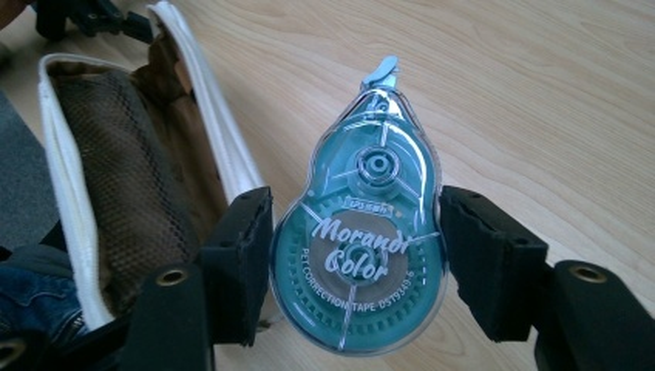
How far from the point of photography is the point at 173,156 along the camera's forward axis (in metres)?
0.276

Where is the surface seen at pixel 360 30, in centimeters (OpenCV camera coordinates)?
(3.3, -15.2, 32.8)

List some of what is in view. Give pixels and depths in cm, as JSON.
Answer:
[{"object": "teal correction tape dispenser", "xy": [359, 232], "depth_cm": 8.7}]

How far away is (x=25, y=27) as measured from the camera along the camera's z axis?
0.379 meters

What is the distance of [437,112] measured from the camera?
27.9 cm

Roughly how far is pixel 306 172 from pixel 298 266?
0.593ft

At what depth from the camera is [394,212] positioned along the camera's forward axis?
0.291ft

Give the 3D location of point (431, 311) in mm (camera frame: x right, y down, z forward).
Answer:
(27, 32, 86)

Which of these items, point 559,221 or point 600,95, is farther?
point 600,95

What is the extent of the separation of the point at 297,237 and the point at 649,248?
0.255 metres

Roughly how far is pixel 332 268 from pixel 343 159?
29 mm

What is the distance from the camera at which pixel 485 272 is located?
75 millimetres

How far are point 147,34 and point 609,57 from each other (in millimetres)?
416

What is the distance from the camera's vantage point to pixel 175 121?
0.294 m

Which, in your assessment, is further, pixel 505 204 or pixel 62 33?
pixel 62 33

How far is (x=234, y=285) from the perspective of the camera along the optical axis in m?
0.069

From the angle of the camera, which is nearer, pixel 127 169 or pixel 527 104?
pixel 127 169

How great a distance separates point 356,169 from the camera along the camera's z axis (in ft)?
0.297
